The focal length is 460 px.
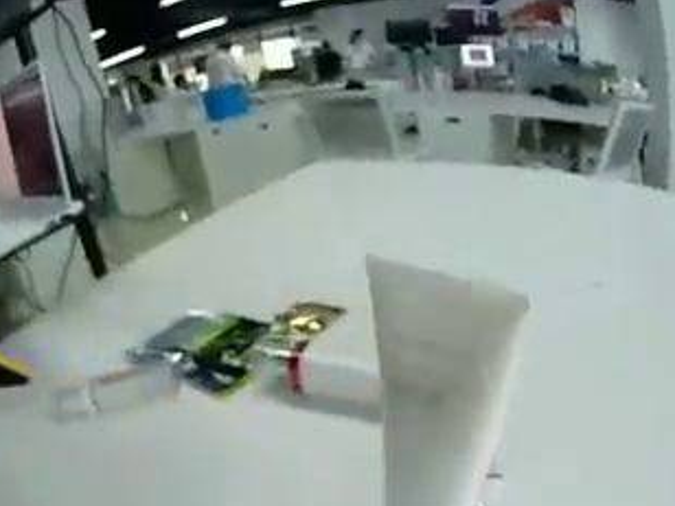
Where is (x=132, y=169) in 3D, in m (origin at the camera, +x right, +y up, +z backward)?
(-1.650, 0.748, -3.563)

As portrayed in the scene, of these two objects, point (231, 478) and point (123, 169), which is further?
point (123, 169)

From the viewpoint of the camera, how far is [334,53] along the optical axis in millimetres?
5158

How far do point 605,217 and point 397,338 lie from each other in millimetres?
747

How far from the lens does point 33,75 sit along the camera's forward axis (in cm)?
56.6

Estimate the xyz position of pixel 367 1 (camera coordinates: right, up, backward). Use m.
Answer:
(0.517, 2.952, -4.881)

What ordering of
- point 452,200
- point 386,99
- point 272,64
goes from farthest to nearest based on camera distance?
1. point 272,64
2. point 386,99
3. point 452,200

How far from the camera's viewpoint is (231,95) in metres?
3.13

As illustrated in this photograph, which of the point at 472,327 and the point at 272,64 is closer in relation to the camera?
the point at 472,327

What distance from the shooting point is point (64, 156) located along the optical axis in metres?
0.62

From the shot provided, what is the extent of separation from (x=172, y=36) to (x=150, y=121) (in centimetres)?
188.5

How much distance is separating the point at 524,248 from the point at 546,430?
36.1 cm

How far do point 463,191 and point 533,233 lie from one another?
0.25 metres

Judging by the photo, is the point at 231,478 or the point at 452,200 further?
the point at 452,200

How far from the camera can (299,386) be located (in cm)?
37.9

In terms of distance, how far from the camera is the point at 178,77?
4.88 meters

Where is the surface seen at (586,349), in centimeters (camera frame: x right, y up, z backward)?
(25.2, -7.8, -40.7)

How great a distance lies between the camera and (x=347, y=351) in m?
0.44

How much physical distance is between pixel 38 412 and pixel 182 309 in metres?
0.23

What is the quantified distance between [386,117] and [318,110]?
365mm

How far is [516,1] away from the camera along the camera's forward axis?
4376mm

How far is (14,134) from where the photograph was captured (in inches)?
25.79

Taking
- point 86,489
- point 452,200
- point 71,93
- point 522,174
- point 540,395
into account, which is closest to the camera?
point 86,489
